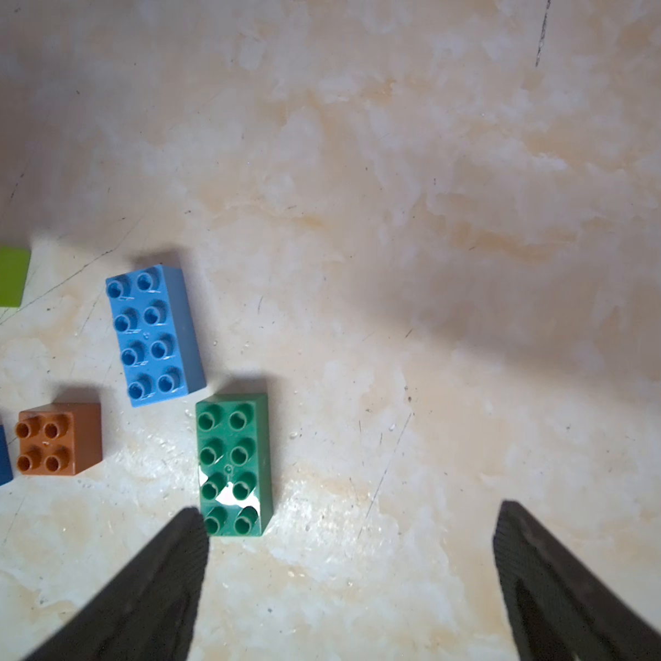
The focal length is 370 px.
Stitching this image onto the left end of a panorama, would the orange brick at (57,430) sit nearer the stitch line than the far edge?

no

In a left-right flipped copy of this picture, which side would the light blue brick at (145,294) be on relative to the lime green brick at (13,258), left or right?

left

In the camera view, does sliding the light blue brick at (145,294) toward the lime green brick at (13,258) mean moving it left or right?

left

